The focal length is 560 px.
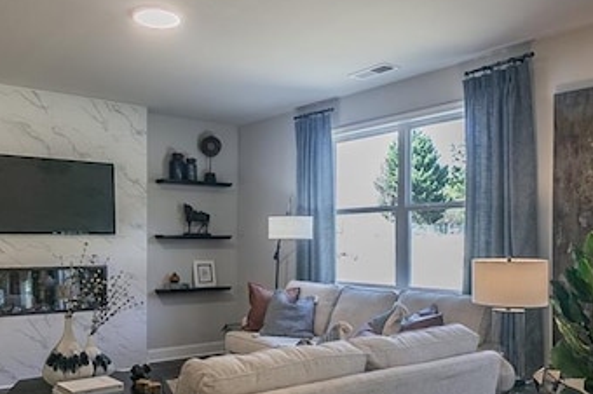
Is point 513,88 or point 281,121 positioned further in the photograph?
point 281,121

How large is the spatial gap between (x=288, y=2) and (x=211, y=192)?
12.2 feet

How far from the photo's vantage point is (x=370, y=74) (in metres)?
4.92

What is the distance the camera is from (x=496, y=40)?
4.17 m

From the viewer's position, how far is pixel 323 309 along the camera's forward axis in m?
4.95

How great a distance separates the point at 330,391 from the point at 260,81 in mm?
3573

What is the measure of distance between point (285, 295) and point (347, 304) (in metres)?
0.63

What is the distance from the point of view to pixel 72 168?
538cm

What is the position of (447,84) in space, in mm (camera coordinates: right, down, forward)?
(1217, -911, 4796)

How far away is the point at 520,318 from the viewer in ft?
13.1

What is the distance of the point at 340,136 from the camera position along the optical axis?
577 cm

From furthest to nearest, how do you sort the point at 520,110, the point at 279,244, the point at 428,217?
the point at 279,244
the point at 428,217
the point at 520,110

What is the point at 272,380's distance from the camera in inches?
74.6

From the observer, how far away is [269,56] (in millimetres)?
4353

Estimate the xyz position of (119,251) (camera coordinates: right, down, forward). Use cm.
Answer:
(-186, 58, 568)

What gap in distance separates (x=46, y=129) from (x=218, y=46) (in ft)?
7.39

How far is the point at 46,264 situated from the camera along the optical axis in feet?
17.0

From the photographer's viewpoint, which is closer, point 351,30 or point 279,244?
point 351,30

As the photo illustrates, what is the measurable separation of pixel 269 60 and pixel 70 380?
109 inches

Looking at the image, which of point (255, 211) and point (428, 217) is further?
point (255, 211)

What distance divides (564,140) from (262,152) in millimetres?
3440

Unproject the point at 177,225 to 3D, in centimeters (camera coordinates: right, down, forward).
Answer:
(-142, 34, 646)

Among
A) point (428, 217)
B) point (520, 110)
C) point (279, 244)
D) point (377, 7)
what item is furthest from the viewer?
point (279, 244)
